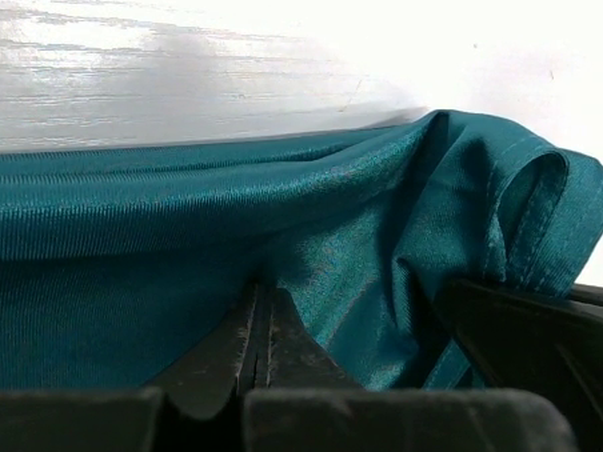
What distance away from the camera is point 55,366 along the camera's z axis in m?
0.11

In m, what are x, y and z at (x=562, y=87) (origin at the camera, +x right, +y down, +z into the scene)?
(0.120, -0.064, 0.245)

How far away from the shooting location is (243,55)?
0.13 meters

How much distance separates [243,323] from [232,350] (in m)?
0.02

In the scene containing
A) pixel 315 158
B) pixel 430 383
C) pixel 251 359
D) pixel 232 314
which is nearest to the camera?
pixel 251 359

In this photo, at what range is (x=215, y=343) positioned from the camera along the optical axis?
3.86 inches

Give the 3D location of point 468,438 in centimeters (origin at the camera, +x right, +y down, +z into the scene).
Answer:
(1.0, 1.3, 3.2)

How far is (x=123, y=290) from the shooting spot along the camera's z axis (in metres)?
0.12

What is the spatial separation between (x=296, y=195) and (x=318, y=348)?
0.05 metres

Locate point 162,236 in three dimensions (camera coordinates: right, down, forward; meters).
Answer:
(-0.031, 0.002, 0.116)

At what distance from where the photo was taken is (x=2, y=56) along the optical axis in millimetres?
98

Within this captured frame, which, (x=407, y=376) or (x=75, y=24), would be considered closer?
(x=75, y=24)

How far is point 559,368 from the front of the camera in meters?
0.13

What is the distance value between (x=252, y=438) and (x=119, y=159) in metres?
0.10

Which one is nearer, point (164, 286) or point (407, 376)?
point (164, 286)

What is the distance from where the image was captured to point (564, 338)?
0.410 ft

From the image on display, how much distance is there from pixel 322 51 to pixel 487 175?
0.186 feet

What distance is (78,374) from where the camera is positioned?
0.389ft

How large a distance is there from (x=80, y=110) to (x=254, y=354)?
0.207ft

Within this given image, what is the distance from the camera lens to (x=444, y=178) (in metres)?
0.15

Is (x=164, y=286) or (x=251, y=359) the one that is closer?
(x=251, y=359)

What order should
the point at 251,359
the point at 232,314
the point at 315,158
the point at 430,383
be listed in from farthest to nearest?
the point at 430,383, the point at 315,158, the point at 232,314, the point at 251,359

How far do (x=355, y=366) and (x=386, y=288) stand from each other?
2.8 cm
